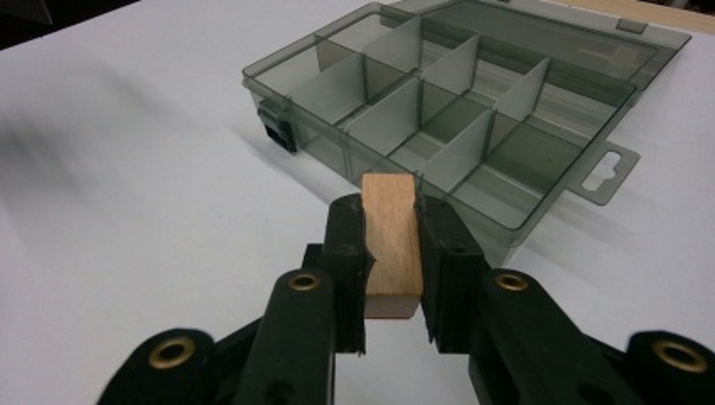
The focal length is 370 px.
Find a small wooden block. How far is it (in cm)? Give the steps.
Location: (388, 242)
Edges: (390, 173), (394, 317)
Apparent size = sqrt((394 - 390)^2 + (317 - 173)^2) = 144 px
Actual size: about 3.4 cm
Distance = focal length * actual size / apparent size = 370 * 3.4 / 144 = 8.7 cm
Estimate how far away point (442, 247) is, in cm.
6.8
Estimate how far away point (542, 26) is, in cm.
32.0
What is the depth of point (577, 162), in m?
0.165
